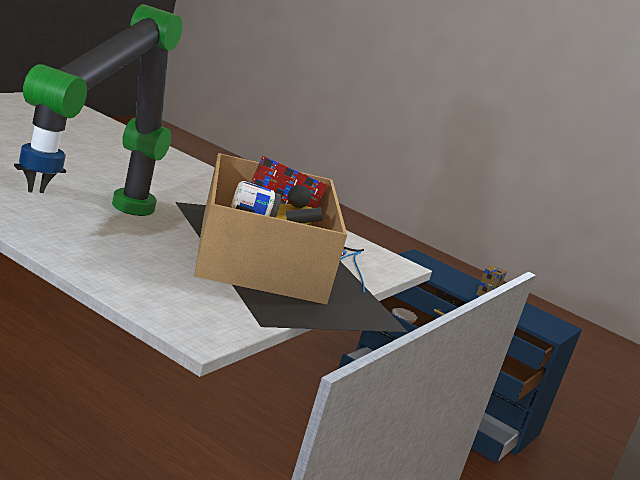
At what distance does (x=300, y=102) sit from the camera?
237.38 inches

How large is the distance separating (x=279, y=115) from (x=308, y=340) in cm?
255.1

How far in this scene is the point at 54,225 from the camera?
6.582ft

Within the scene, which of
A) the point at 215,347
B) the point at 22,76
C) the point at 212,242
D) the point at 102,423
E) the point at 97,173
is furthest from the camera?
the point at 22,76

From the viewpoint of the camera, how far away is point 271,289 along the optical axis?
1.968 meters

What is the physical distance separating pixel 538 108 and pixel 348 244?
120.13 inches

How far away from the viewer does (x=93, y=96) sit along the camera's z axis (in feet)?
20.518

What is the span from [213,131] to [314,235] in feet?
15.407

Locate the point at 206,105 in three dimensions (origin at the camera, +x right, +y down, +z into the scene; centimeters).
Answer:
(-82.4, -97.6, 649.9)

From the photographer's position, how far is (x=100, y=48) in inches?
71.98

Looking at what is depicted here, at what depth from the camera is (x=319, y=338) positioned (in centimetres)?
400.6

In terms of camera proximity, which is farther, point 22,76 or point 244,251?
point 22,76

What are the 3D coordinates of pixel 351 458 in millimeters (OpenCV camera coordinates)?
(59, 406, 1665)

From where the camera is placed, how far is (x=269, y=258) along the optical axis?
6.367ft

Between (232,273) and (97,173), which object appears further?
(97,173)

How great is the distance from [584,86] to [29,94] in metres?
3.862

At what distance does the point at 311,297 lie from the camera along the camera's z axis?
6.500 ft
